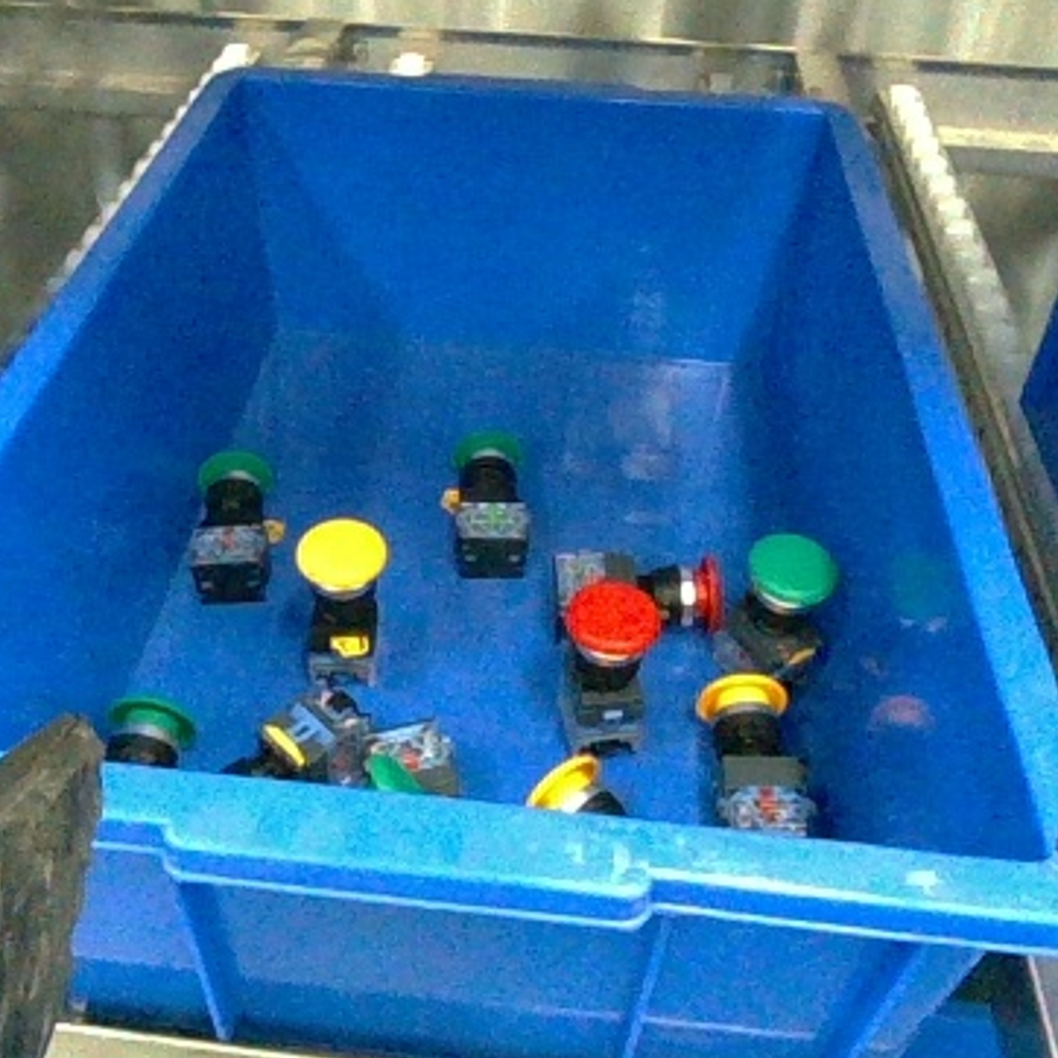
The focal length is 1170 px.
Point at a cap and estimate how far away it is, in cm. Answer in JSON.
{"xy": [793, 571], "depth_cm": 51.4}
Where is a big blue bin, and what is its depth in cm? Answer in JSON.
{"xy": [358, 267], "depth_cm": 75.1}
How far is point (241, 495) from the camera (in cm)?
60.4
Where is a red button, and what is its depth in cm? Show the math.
Pixel: (618, 623)
Edges: (565, 619), (659, 619)
Apparent span = 659 - 565 = 94 px
Real span ≈ 4.0 cm
Distance = focal length × real span / apparent span = 1170 × 4.0 / 94 = 49.8 cm
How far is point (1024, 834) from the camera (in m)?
0.31
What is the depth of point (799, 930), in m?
0.32
